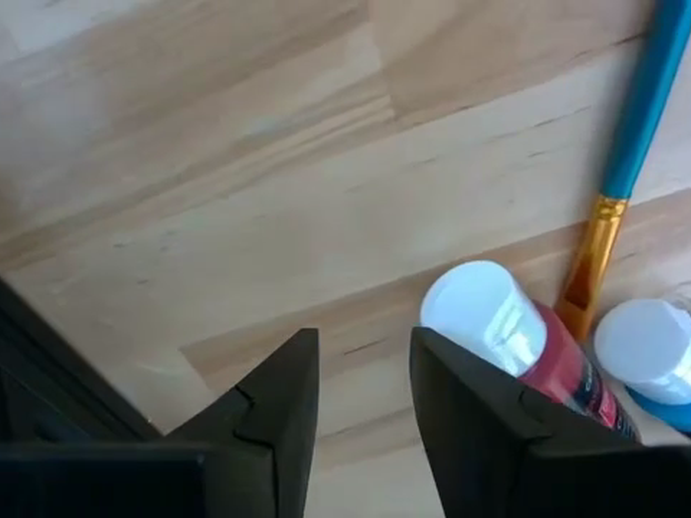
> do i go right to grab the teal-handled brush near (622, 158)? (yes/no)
Yes.
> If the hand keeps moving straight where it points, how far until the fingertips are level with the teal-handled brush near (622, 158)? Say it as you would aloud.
Two centimetres.
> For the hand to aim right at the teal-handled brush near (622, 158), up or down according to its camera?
Up.
